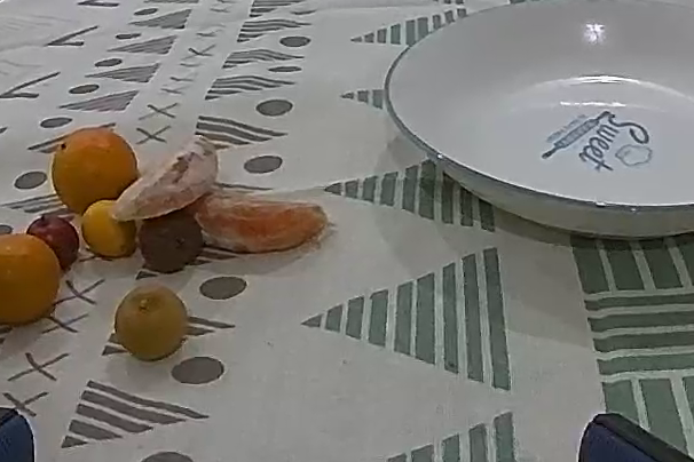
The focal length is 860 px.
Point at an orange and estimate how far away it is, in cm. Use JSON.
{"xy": [95, 162], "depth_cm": 38.3}
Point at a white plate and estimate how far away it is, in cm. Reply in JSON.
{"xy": [592, 116], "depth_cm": 40.5}
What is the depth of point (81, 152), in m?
0.38
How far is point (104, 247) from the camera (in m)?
0.36
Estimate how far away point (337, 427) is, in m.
0.27
